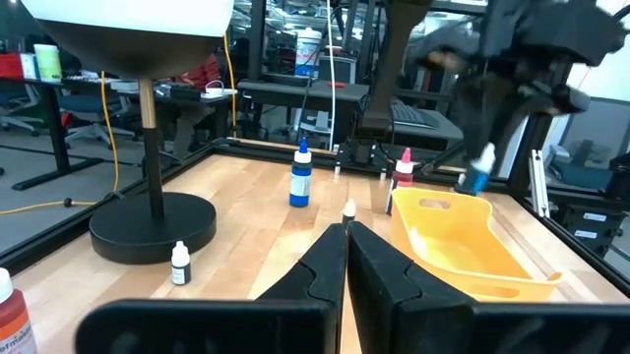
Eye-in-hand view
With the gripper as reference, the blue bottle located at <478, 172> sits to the right.
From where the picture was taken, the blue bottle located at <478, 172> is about 313 mm away.
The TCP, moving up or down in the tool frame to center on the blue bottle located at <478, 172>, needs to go 45 mm down.
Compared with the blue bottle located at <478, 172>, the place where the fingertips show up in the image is lower.
